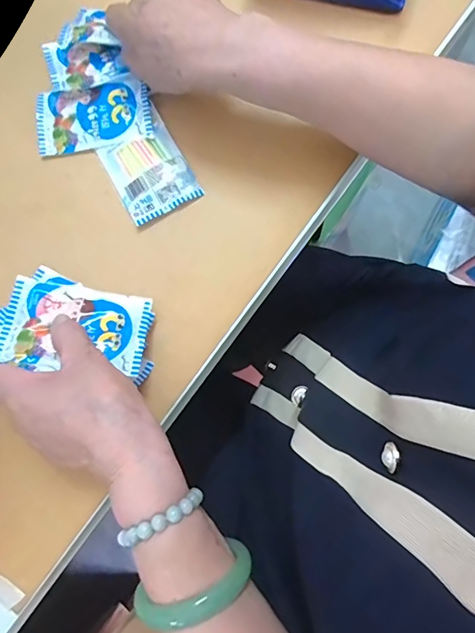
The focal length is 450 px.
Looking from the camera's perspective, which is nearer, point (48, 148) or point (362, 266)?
point (48, 148)

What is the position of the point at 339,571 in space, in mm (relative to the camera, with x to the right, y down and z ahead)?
(54, 135, 236)

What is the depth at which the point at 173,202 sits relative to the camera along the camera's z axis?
0.386 meters

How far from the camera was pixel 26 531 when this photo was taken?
0.337 metres

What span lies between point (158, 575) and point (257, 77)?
33.4cm

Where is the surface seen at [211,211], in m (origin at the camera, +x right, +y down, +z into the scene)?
(-0.022, -0.090, 0.385)

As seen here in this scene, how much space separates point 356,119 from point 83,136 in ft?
0.774

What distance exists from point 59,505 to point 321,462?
0.203 meters

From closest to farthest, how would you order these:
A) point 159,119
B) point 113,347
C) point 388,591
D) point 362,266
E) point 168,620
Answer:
point 388,591 < point 168,620 < point 113,347 < point 159,119 < point 362,266

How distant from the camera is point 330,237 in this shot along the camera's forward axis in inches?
40.98

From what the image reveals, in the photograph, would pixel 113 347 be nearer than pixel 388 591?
No

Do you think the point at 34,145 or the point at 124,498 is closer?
the point at 124,498

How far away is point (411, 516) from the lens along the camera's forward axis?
217 mm

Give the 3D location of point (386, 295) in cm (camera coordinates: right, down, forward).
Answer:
(15.1, -2.2, 45.2)

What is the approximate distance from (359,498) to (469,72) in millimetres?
293

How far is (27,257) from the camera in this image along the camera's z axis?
385 millimetres

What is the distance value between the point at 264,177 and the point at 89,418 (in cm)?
24.3

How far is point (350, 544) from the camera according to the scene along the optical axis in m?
0.240

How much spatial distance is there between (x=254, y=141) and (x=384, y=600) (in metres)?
0.343

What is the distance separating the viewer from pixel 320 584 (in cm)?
24.3

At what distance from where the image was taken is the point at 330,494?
28.2 centimetres

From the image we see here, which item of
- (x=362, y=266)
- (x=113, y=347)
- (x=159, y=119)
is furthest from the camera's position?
(x=362, y=266)

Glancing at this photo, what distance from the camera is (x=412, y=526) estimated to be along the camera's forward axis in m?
0.213
